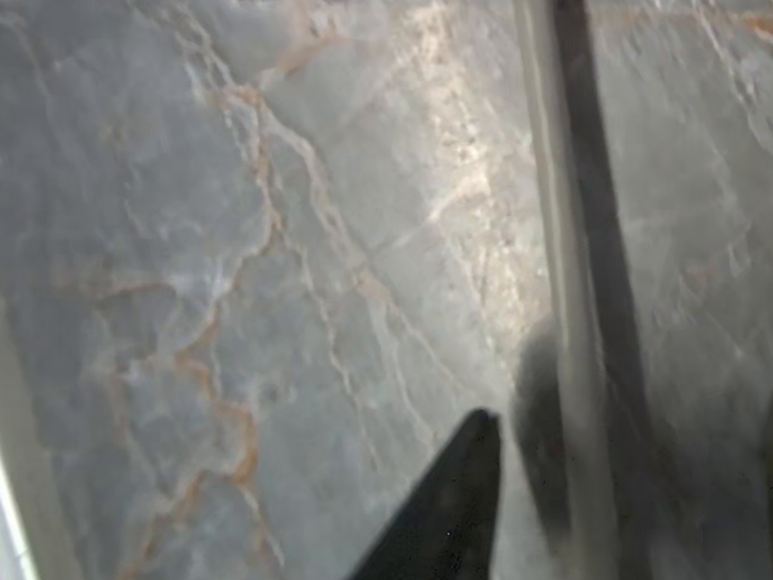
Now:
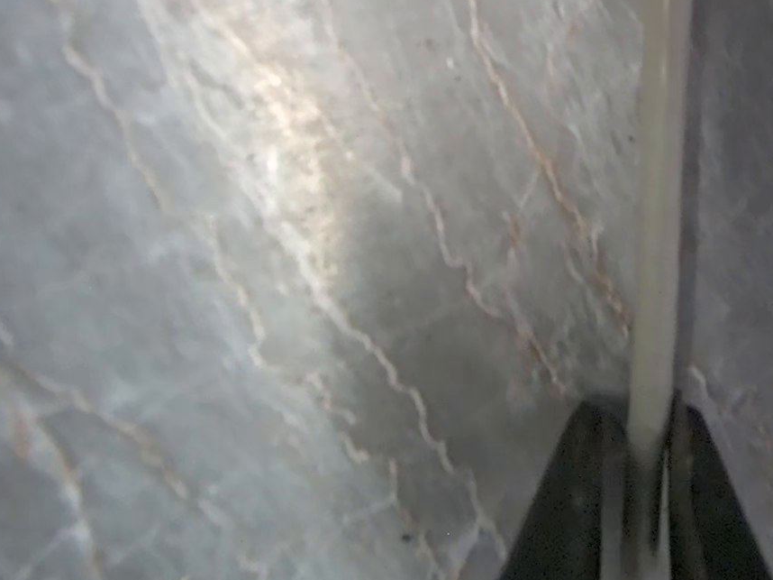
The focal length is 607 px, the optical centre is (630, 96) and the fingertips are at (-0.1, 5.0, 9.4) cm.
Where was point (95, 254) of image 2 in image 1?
[335, 501]
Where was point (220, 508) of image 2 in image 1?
out of view
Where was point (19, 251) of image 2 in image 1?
[293, 494]
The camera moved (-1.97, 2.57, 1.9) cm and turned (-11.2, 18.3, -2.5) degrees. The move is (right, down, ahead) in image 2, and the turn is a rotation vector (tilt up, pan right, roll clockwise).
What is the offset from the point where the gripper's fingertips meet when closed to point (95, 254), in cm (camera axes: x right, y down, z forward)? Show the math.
In image 1: (335, 501)
Lens distortion: small, but non-square pixels can throw off triangulation
Depth by eye: about 7.8 cm
Right of the camera = (x - centre x) * depth / focal length = (95 - 630) * 7.8 / 607 = -6.9 cm
Down from the camera = (y - centre y) * depth / focal length = (254 - 96) * 7.8 / 607 = 2.0 cm
From the fingertips = (right, down, depth) - fingertips = (-6.9, 2.0, 7.8) - (-0.1, 5.0, 9.4) = (-6.8, -3.0, -1.6) cm
If I closed now, would that point be between the fingertips? no
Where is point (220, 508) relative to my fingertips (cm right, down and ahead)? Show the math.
In image 1: out of view, so can't triangulate
Depth by eye: about 8.7 cm
Right of the camera: about -5.9 cm
Down from the camera: about 5.6 cm
From the fingertips = (right, down, depth) - fingertips = (-5.9, 5.6, 8.7) - (-0.1, 5.0, 9.4) = (-5.8, 0.6, -0.7) cm
If I closed now, would that point be between the fingertips? no
